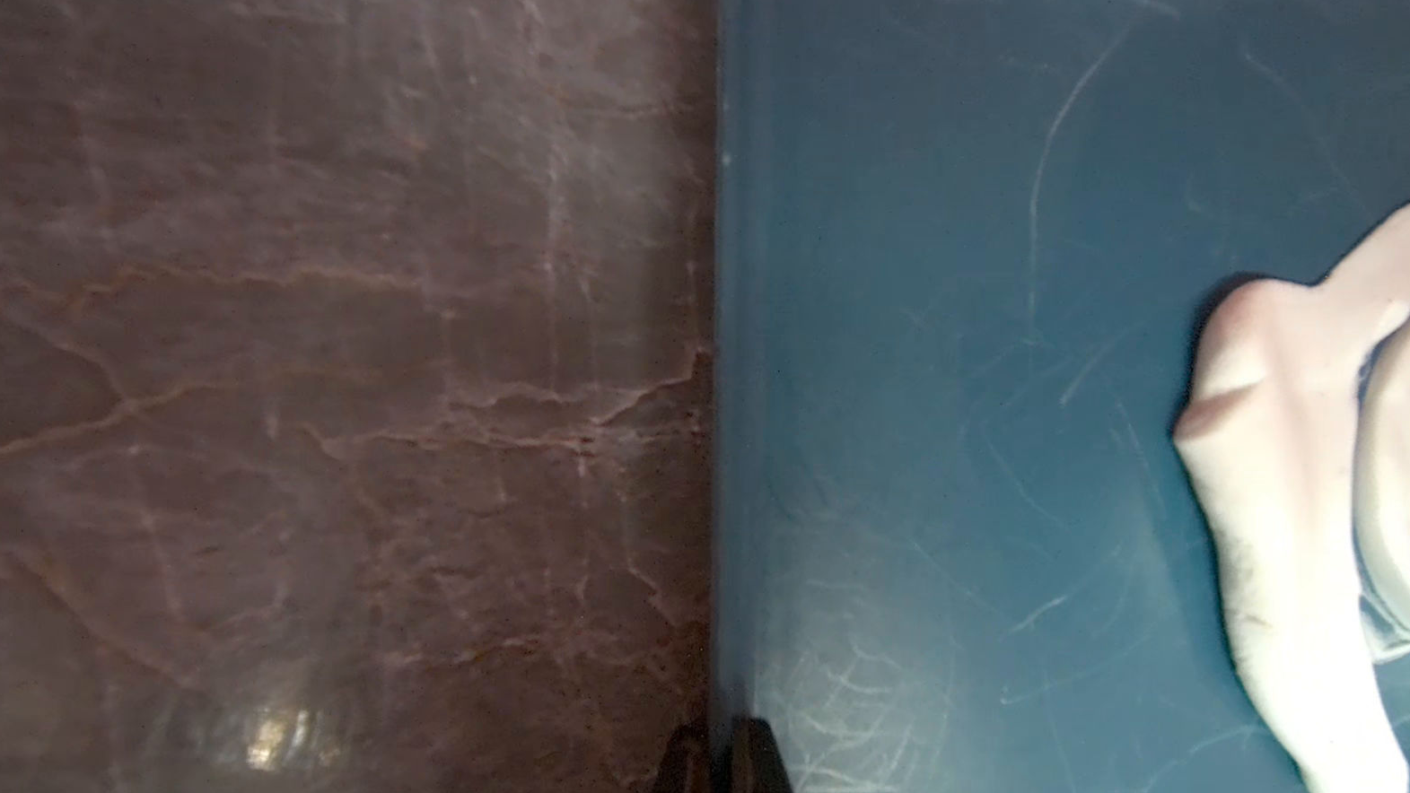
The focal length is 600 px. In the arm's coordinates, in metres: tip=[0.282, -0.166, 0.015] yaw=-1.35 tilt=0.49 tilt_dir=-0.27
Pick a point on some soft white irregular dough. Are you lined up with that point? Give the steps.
Soft white irregular dough: at (1264, 528)
Where the gripper would land: (717, 743)
Error right in the image: about 0.098 m
Error up in the image: about 0.029 m
Image right, in the arm's axes = (cos(yaw), sin(yaw)) = (cos(-1.35), sin(-1.35)) = (0.219, -0.976)
Image up, in the arm's axes = (-sin(yaw), cos(yaw)) = (0.976, 0.219)
Move = error right * image right + error up * image up = 0.098 * (0.219, -0.976) + 0.029 * (0.976, 0.219) = (0.050, -0.089) m
Goal = tip + move = (0.282, -0.166) + (0.050, -0.089) = (0.332, -0.255) m
Distance to move = sqrt(0.050^2 + (-0.089)^2) = 0.102 m
Lined up (within 0.02 m)? 0.102 >= 0.02, so no
